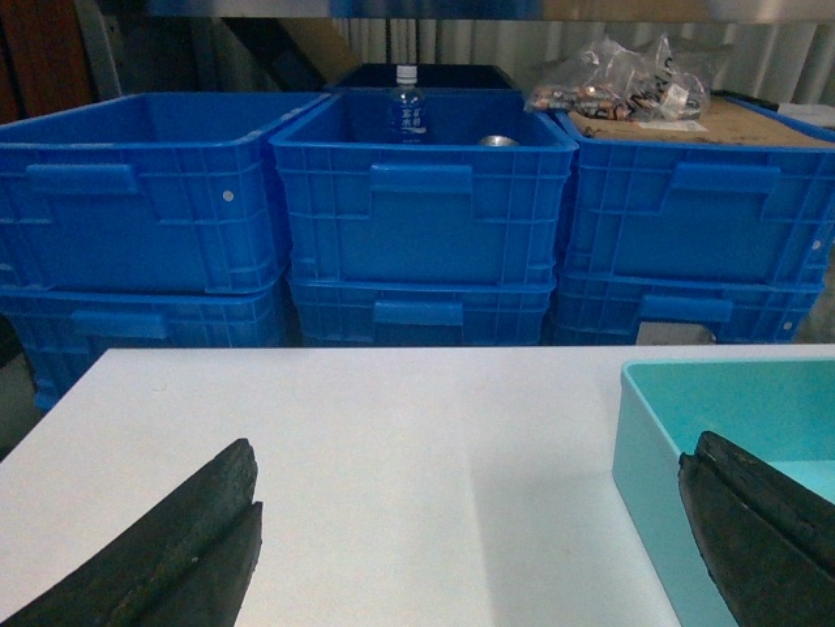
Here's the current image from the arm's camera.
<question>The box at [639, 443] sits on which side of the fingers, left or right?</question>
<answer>Looks like right.</answer>
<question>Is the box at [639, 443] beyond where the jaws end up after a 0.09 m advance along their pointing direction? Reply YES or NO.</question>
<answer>YES</answer>
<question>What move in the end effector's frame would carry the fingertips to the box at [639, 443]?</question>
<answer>It's 0.134 m to the right, 0.177 m down and 0.191 m forward.</answer>
